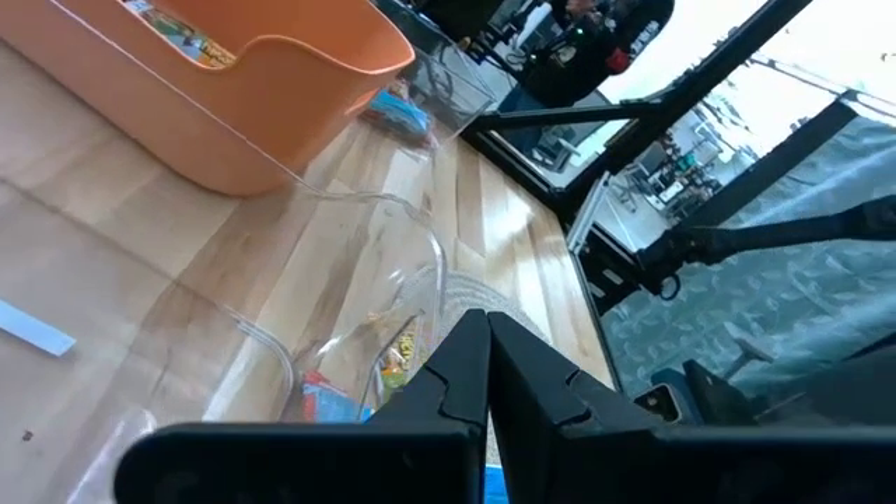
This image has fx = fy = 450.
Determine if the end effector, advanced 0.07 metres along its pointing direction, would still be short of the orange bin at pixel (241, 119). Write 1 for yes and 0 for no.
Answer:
1
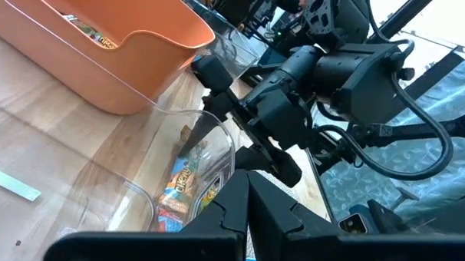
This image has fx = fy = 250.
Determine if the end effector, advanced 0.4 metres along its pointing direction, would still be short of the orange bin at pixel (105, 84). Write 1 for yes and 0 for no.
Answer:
0
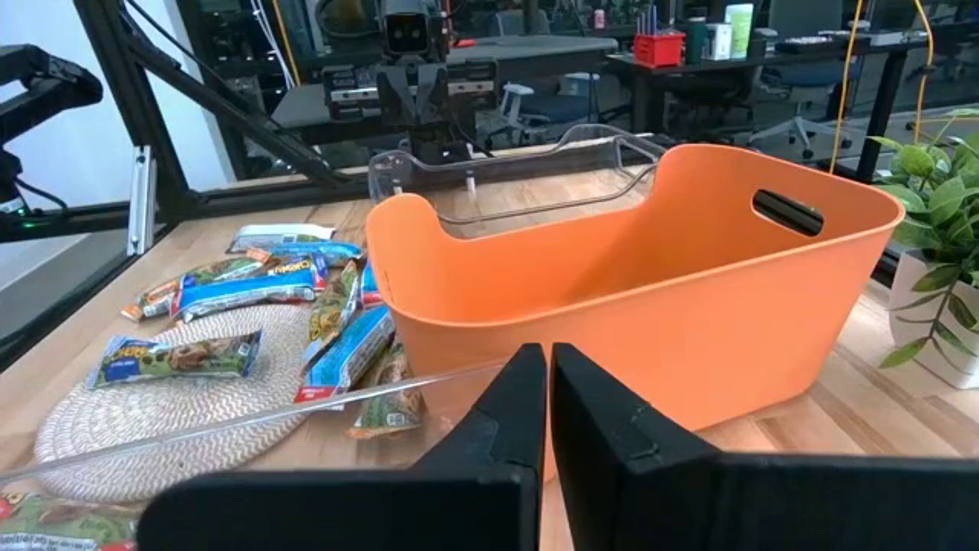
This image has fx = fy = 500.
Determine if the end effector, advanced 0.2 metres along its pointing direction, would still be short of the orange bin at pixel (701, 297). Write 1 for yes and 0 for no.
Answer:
0
